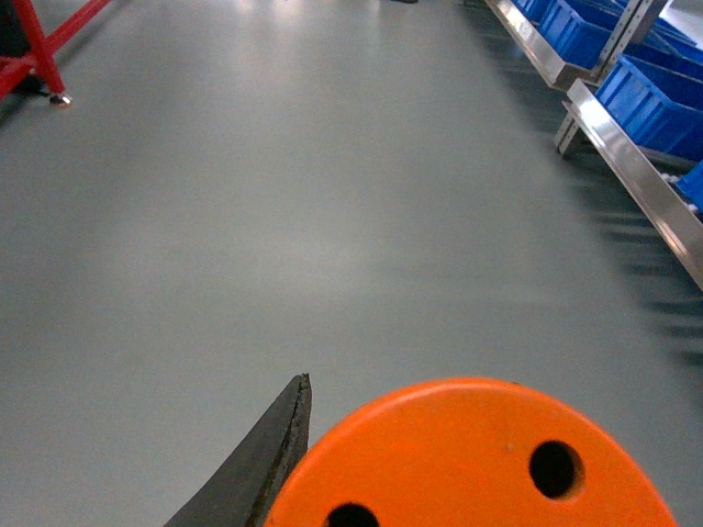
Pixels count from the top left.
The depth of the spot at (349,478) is 61 millimetres.
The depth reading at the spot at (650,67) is 1575 millimetres.
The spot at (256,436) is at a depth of 79 millimetres.
